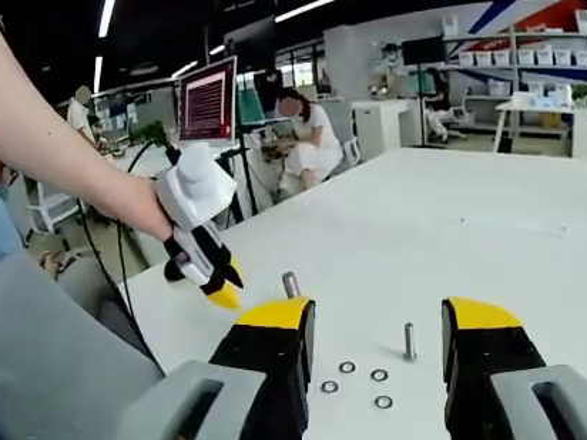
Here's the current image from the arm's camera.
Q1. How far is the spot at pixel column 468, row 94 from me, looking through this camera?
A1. The depth is 486.3 cm.

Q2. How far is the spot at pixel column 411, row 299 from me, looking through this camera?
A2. The depth is 41.4 cm.

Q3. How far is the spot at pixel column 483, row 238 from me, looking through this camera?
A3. The depth is 49.7 cm.

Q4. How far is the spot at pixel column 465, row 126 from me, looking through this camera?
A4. The depth is 482.0 cm.

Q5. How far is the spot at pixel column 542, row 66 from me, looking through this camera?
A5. The depth is 338.2 cm.

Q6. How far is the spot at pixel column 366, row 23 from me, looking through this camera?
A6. The depth is 569.3 cm.

